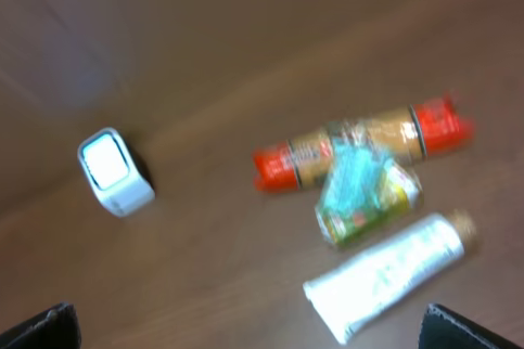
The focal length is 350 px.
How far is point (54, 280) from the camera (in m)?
0.66
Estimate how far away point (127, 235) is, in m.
0.64
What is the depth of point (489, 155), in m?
0.47
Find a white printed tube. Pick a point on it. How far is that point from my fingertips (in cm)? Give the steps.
Where the fingertips would meet: at (246, 322), depth: about 9.5 cm
White printed tube: at (360, 288), depth: about 44.0 cm
Forward = object depth - fingertip depth = 44.0 - 9.5 = 34.5 cm
Right of the fingertips: about 14.2 cm
Down from the fingertips: about 8.5 cm
Distance = sqrt(forward^2 + right^2 + down^2) = sqrt(34.5^2 + 14.2^2 + 8.5^2) = 38.3 cm
